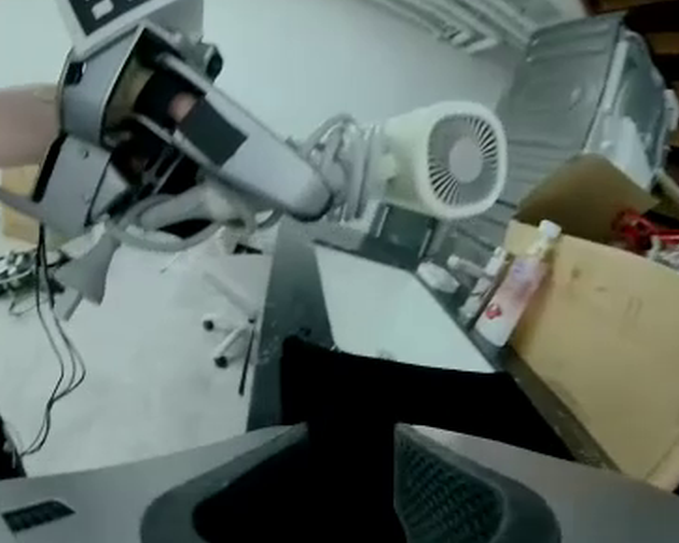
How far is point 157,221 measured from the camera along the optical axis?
0.15 meters

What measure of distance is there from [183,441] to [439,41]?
3292mm

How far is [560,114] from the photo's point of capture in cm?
75.1

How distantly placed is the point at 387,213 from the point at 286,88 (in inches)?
52.82

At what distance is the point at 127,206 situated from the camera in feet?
0.46

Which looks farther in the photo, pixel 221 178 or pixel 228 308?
pixel 228 308

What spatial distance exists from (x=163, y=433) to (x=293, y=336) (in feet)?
3.37

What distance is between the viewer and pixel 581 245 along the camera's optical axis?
0.40m

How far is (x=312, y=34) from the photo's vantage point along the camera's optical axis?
193.0 centimetres

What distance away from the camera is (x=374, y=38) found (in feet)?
6.59

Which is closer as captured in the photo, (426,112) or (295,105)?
(426,112)

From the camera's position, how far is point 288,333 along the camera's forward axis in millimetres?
310

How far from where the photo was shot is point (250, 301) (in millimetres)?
1119

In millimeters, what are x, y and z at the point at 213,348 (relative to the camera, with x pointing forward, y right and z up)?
(1372, -657, -390)

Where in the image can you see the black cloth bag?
(338, 413)

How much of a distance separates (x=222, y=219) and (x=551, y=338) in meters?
0.55

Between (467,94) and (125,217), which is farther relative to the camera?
(467,94)

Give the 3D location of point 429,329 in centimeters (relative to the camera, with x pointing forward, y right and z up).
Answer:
(55.2, 18.5, -11.8)
